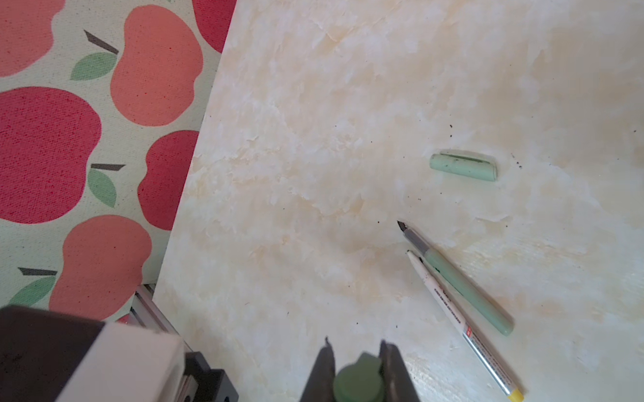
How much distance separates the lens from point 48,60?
484mm

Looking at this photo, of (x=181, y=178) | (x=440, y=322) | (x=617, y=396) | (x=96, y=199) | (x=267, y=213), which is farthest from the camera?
(x=181, y=178)

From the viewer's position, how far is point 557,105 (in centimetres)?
22.9

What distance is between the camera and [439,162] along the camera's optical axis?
0.28m

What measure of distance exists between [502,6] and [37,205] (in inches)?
25.67

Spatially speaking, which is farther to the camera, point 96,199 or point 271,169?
point 96,199

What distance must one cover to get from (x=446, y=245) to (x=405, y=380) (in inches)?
8.60

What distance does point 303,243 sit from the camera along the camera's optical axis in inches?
15.44

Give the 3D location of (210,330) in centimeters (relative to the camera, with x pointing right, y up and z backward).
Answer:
(-15.3, -17.0, -49.2)

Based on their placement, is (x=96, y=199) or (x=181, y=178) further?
(x=181, y=178)

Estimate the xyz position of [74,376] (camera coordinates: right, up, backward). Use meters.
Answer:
(-0.057, -0.038, -0.086)

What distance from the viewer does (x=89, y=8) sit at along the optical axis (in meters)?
0.50

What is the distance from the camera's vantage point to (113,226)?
0.60m

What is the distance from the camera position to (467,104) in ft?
0.91

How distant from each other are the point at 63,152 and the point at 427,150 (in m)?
0.53

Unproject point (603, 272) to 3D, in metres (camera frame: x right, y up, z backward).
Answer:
(0.191, -0.046, -0.203)

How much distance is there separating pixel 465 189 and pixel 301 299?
21.7 centimetres

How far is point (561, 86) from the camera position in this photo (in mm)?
228

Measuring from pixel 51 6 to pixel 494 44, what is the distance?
1.877ft

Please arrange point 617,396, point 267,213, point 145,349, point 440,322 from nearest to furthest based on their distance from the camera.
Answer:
point 145,349
point 617,396
point 440,322
point 267,213

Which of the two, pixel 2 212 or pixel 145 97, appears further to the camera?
pixel 145 97

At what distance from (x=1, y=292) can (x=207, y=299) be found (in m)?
0.29

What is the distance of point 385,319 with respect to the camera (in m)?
0.31
